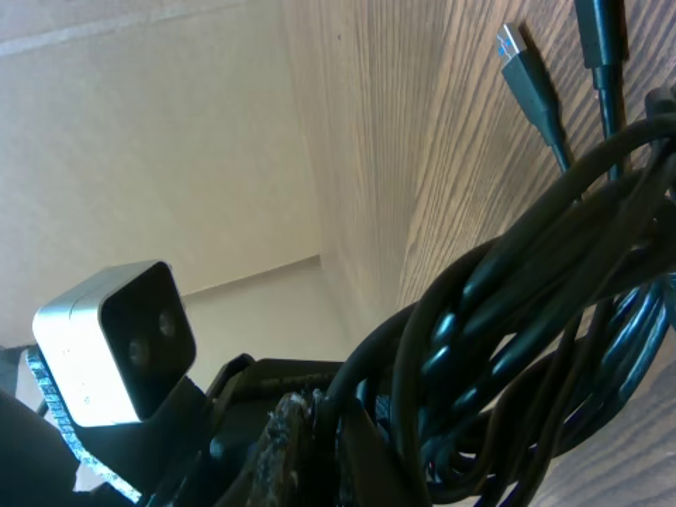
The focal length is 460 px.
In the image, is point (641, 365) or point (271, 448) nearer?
point (271, 448)

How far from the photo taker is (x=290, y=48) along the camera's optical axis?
24.37 inches

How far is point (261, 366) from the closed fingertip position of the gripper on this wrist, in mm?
89

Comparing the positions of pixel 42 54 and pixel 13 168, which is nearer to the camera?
pixel 42 54

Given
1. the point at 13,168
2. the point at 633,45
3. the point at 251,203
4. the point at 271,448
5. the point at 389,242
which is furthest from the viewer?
the point at 251,203

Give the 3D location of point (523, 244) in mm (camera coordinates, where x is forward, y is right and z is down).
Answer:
(88, 35, -2)

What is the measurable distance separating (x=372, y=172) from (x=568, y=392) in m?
0.327

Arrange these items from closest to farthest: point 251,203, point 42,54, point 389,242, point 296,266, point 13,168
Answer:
point 389,242
point 42,54
point 13,168
point 251,203
point 296,266

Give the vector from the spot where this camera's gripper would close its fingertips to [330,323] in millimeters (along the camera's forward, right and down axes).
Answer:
(1033, -18, 137)

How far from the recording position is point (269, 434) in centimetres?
7.5

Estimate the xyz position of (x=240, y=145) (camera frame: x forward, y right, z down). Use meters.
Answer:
(0.766, -0.164, -0.181)

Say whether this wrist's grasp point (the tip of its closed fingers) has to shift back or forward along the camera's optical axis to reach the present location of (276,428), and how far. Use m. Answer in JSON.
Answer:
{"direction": "back", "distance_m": 0.019}

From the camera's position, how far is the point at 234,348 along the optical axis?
1092 mm

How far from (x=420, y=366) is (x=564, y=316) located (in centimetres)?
2.8

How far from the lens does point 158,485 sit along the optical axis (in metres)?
0.141

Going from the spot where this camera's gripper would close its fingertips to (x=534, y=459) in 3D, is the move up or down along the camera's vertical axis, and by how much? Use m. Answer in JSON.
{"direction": "down", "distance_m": 0.024}

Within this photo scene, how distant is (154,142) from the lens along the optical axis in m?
0.704

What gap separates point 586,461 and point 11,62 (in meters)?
0.692

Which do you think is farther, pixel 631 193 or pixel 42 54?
pixel 42 54

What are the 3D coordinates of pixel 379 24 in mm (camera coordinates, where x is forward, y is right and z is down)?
(307, 28, -155)

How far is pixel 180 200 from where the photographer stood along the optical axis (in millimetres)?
831

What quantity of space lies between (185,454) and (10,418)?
8.1 centimetres

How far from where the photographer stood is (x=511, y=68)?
185mm

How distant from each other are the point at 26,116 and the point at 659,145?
0.719m

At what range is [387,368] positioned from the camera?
0.091 meters

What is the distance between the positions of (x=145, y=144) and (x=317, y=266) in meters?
0.583

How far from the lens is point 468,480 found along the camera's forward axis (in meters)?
0.117
